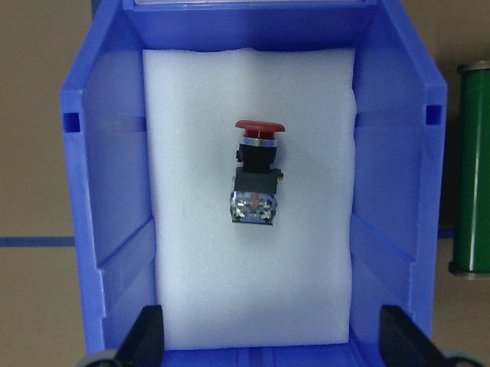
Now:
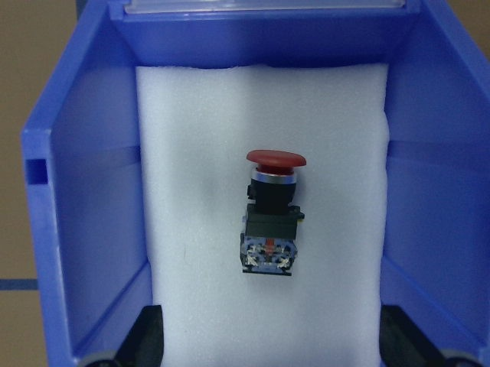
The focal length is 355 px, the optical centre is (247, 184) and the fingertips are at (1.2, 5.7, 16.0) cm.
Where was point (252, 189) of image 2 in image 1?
[240, 153]
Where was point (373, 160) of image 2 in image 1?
[342, 130]
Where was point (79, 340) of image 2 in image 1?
[102, 259]
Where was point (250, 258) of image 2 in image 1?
[238, 210]
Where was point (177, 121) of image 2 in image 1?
[177, 96]
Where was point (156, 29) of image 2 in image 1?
[160, 18]
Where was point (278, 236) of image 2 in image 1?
[261, 191]
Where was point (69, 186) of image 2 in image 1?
[95, 140]
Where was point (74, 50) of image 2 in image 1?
[96, 34]
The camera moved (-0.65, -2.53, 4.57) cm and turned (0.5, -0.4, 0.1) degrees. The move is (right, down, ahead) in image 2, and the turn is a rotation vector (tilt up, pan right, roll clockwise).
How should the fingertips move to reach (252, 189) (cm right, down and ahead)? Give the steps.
Match in image 1: (240, 153)
Lens distortion: small
With the camera's turn undone = (240, 153) rotated by (-0.5, 0.4, -0.1) degrees = (242, 156)
Parallax in y = 156 - 189 = -33 px
Pixels from centre = 156 - 184 = -28 px
Depth = (focal length * move down - pixels from centre * move ahead) / parallax = (355 * (-2.53) - (-28) * 4.57) / (-33) = (-898.15 - (-127.96)) / (-33) = -770.19 / (-33) = 23.3 cm
Right of the camera = (x - centre x) * depth / focal length = (252 - 247) * 23.3 / 355 = 0.3 cm
Down from the camera = (y - centre y) * depth / focal length = (189 - 184) * 23.3 / 355 = 0.3 cm
From the fingertips = (right, down, depth) - fingertips = (0.3, 0.3, 23.3) - (1.2, 5.7, 16.0) = (-0.9, -5.4, 7.3) cm
Is that point where the fingertips would close? no
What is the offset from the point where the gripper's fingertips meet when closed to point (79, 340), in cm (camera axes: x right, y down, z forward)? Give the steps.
Match in image 1: (102, 259)
Lens distortion: small
With the camera's turn undone = (102, 259) rotated by (-0.5, 0.4, -0.1) degrees = (105, 262)
Parallax in y = 262 - 340 = -78 px
Pixels from centre = 262 - 184 = 78 px
Depth = (focal length * move down - pixels from centre * move ahead) / parallax = (355 * (-2.53) - 78 * 4.57) / (-78) = (-898.15 - 356.46) / (-78) = -1254.61 / (-78) = 16.1 cm
Right of the camera = (x - centre x) * depth / focal length = (79 - 247) * 16.1 / 355 = -7.6 cm
Down from the camera = (y - centre y) * depth / focal length = (340 - 184) * 16.1 / 355 = 7.1 cm
From the fingertips = (right, down, depth) - fingertips = (-7.6, 7.1, 16.1) - (1.2, 5.7, 16.0) = (-8.8, 1.4, 0.1) cm
Is that point where the fingertips would close? no
